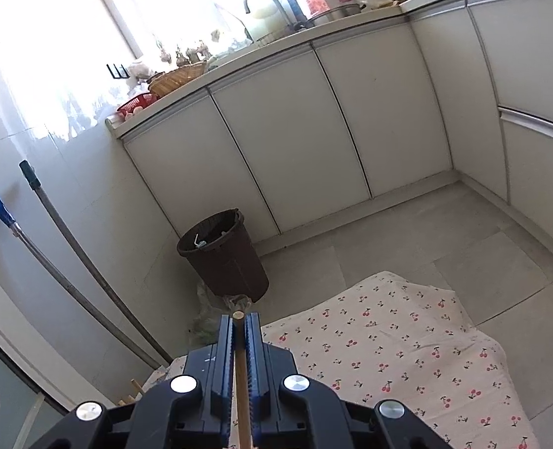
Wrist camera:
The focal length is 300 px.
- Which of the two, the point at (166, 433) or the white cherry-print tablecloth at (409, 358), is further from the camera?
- the white cherry-print tablecloth at (409, 358)
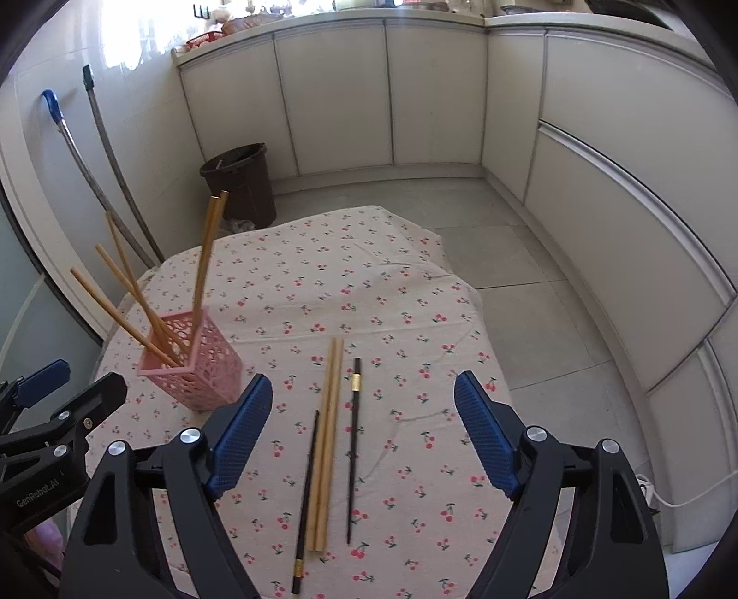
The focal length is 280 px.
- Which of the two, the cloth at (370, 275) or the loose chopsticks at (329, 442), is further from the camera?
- the cloth
